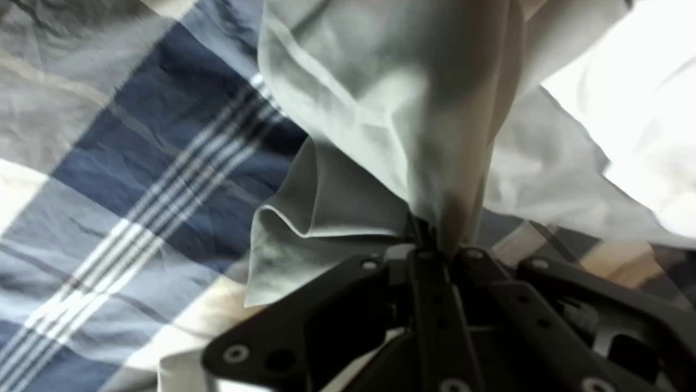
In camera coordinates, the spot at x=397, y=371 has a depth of 84 mm.
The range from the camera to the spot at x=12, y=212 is 312 mm.
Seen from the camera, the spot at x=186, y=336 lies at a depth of 425 mm.
